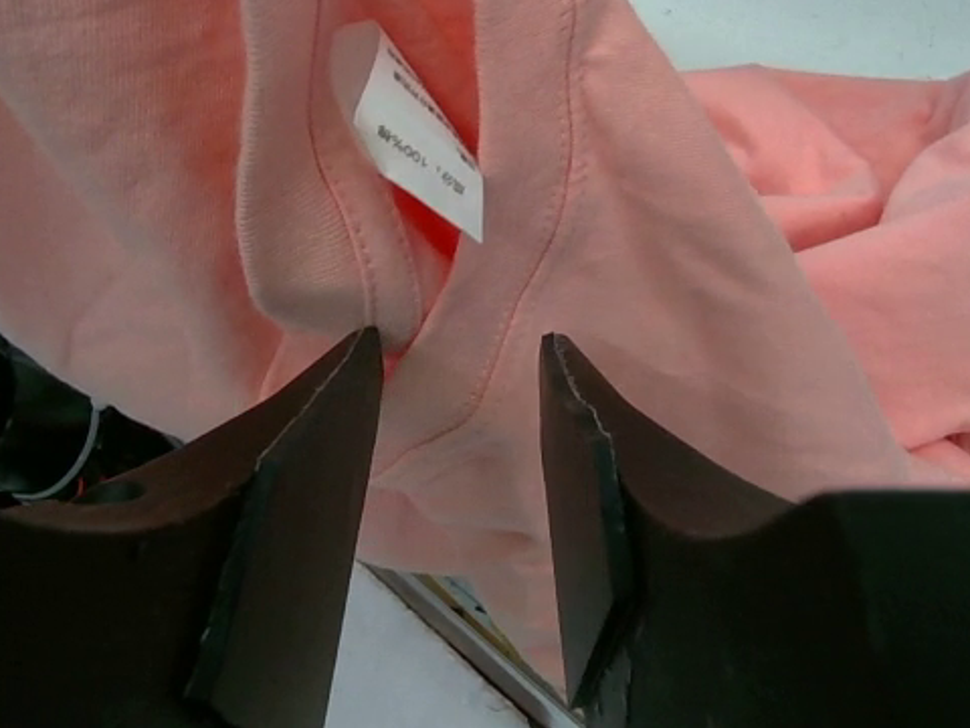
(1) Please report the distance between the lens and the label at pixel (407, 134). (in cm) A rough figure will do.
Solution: In this image, the depth of the label at pixel (407, 134) is roughly 12 centimetres.
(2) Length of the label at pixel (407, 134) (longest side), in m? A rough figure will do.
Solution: At its longest, the label at pixel (407, 134) measures roughly 0.04 metres.
